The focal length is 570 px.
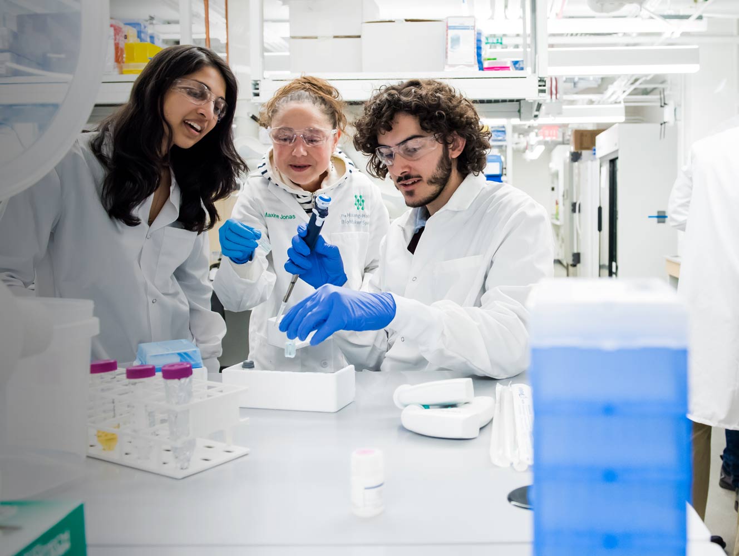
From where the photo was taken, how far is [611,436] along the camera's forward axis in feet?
1.42

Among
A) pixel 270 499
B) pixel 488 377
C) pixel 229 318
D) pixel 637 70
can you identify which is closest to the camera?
pixel 270 499

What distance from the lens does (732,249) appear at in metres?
2.10

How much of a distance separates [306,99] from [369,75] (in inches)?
17.2

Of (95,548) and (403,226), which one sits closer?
(95,548)

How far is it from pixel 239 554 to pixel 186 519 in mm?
124

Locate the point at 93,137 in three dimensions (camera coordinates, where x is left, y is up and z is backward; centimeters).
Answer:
(86, 44, -177)

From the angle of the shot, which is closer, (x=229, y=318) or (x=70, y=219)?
(x=70, y=219)

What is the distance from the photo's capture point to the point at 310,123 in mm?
2055

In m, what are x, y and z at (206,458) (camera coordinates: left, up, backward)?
(0.28, -0.31, -0.98)

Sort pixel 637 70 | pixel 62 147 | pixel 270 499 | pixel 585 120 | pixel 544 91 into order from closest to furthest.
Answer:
1. pixel 62 147
2. pixel 270 499
3. pixel 544 91
4. pixel 637 70
5. pixel 585 120

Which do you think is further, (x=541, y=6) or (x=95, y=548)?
(x=541, y=6)

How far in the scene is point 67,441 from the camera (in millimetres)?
818

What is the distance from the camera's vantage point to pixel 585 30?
19.0 ft

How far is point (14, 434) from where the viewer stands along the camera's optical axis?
2.39 ft

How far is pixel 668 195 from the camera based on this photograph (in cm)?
634

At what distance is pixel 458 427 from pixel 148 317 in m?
1.12

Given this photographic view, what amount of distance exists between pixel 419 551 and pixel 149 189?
1.41 m

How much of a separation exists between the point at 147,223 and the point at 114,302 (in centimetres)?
27

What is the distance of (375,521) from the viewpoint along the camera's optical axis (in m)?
0.78

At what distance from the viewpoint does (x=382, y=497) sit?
2.65 ft

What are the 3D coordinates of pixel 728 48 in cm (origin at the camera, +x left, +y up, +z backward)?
(-391, 251, -620)

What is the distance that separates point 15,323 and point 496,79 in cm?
214
